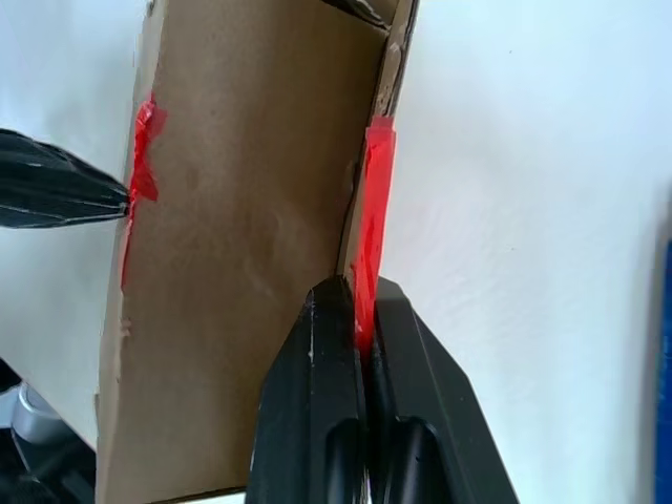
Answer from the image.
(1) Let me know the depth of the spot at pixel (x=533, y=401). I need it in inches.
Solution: 6.5 inches.
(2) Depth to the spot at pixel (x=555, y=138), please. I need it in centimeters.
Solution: 15.9 centimeters.
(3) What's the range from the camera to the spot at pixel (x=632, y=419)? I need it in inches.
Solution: 6.0 inches.
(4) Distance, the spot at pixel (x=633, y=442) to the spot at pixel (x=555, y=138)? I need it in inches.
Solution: 4.6 inches.
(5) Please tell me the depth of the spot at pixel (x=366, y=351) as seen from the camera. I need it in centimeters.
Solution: 6.9 centimeters.
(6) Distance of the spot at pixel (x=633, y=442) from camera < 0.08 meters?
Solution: Nope.
